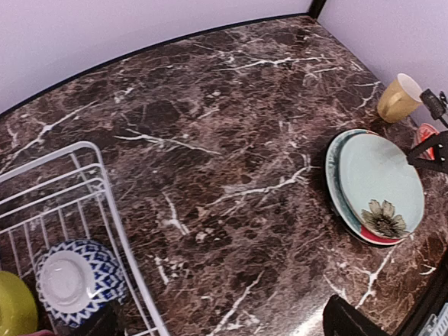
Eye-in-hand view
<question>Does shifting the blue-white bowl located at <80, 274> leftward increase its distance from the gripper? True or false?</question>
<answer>true</answer>
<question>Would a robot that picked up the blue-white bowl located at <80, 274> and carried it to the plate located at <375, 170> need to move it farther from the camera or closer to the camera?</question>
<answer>farther</answer>
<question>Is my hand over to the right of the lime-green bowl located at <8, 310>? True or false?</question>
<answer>true</answer>
